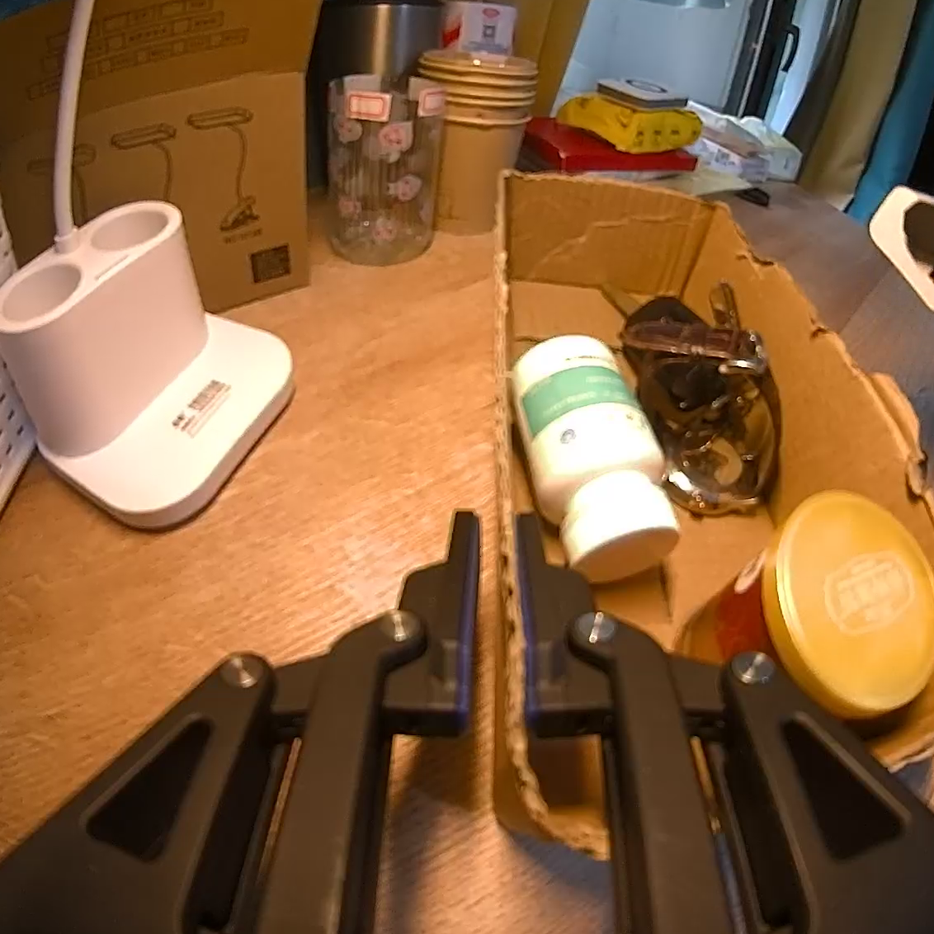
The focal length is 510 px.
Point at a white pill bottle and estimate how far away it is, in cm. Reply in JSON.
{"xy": [593, 452], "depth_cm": 14.3}
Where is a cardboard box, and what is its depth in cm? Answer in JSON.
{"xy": [190, 110], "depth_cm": 16.1}
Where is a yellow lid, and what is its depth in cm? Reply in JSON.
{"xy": [850, 597], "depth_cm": 8.4}
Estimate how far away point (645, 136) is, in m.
0.39
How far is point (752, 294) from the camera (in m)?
0.21
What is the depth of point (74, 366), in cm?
12.8
